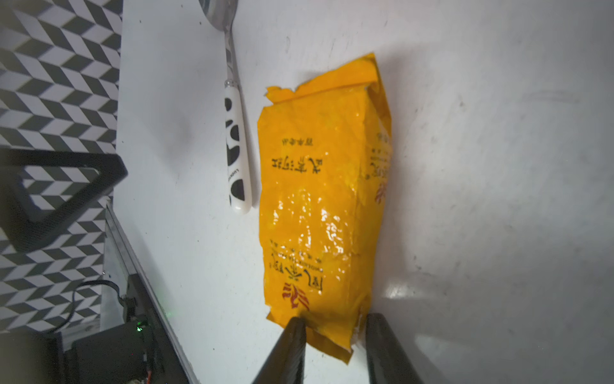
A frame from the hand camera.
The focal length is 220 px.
<question>Tell me the gap between the fingertips and the spoon at x=237, y=178.</question>
<answer>I'd put it at 9.0 cm.</answer>
<question>How far does the arm still need to advance before the fingertips are even with the yellow tea bag at x=325, y=124?</question>
<answer>The yellow tea bag at x=325, y=124: 1.9 cm.</answer>
<question>To point my fingers straight at the yellow tea bag at x=325, y=124, up or down in my image?</question>
<answer>It has to go up to point at the yellow tea bag at x=325, y=124.</answer>
